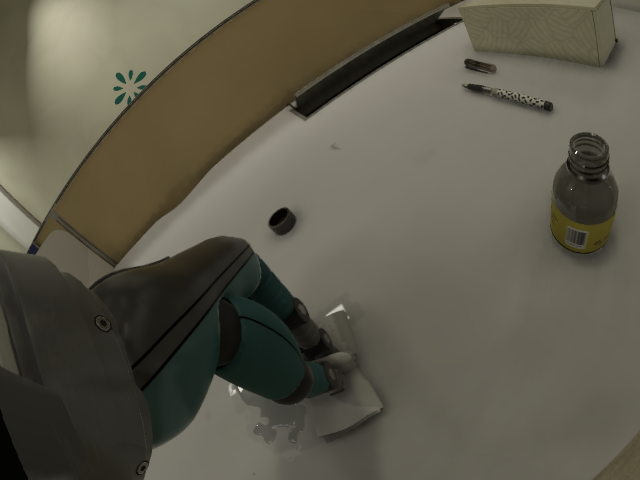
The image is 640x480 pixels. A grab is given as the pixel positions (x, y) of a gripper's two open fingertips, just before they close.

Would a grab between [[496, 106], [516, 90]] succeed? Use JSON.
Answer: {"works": true}

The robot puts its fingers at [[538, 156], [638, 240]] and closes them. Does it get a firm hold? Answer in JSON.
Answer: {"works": true}

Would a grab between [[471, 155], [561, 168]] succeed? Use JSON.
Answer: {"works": false, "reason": "finger_hits_object"}

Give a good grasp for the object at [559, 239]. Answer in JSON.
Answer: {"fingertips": [[534, 185], [634, 207]]}

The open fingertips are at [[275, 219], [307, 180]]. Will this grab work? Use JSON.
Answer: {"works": false, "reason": "finger_hits_object"}

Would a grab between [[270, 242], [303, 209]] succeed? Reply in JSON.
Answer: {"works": true}

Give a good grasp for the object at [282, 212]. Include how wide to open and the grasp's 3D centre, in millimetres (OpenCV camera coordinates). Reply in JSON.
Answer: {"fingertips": [[267, 240], [301, 207]], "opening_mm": 49, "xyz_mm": [-37, -17, 305]}

